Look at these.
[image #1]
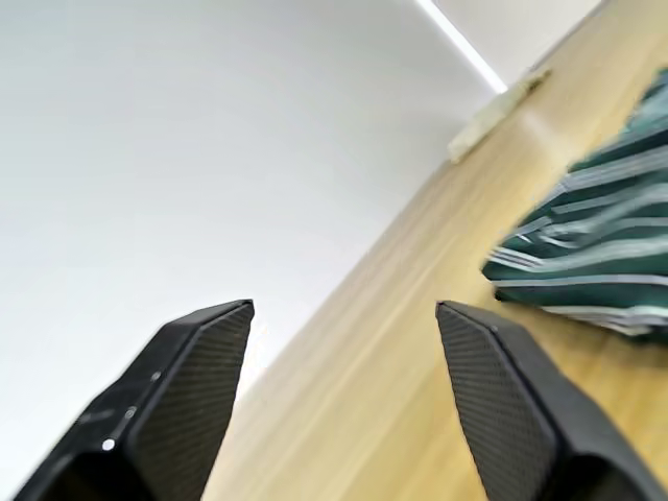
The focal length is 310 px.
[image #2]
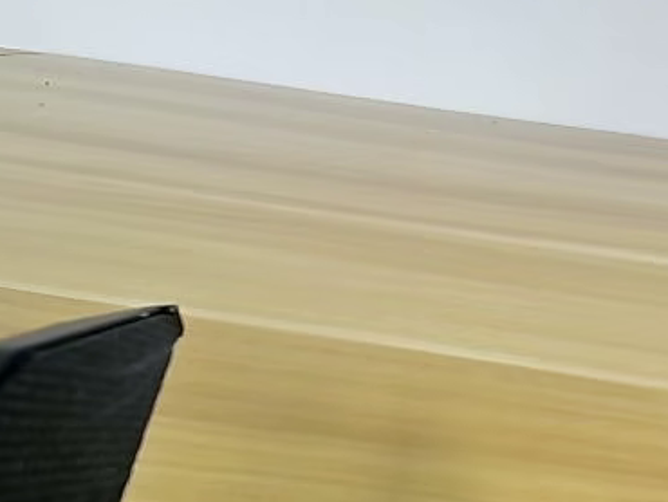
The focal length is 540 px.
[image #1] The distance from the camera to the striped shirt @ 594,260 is 15.0 centimeters.
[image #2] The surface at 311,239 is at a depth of 29.7 centimeters.
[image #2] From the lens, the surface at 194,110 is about 50.5 centimeters away.
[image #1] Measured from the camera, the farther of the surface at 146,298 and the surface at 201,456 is the surface at 146,298.
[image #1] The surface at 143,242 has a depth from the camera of 58.5 centimeters.
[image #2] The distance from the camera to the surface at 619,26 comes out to 51.0 centimeters.
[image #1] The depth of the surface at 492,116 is 61.9 centimeters.
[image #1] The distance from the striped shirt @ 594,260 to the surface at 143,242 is 65.1 centimeters.
